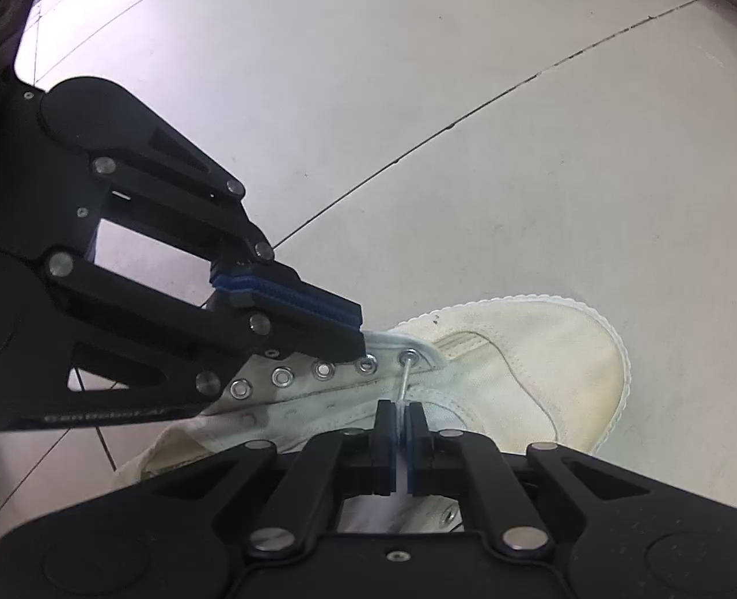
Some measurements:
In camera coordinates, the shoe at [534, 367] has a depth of 15.4 centimetres.
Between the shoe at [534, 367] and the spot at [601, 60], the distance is 27.0 centimetres.
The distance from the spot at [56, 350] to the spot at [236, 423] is 7.3 centimetres.
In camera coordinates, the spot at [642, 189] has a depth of 21.2 centimetres.
